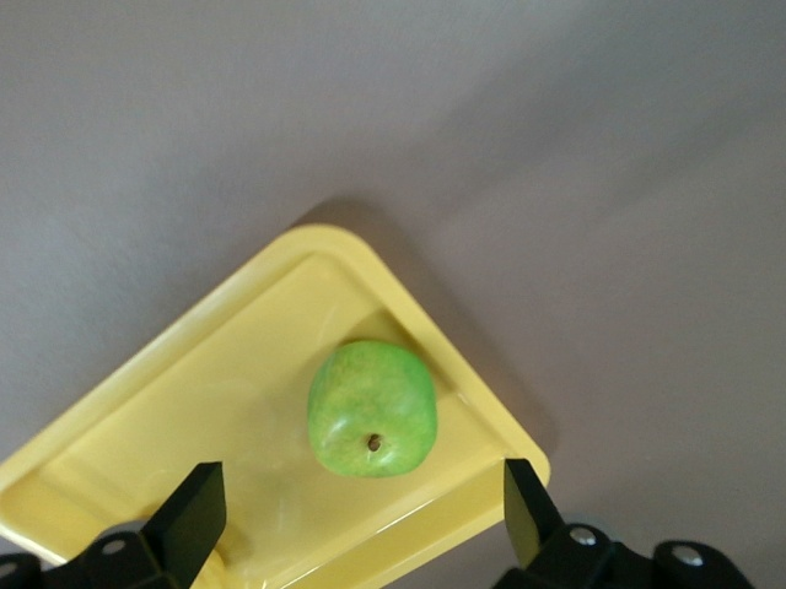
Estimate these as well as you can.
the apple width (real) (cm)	7.6
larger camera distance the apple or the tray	tray
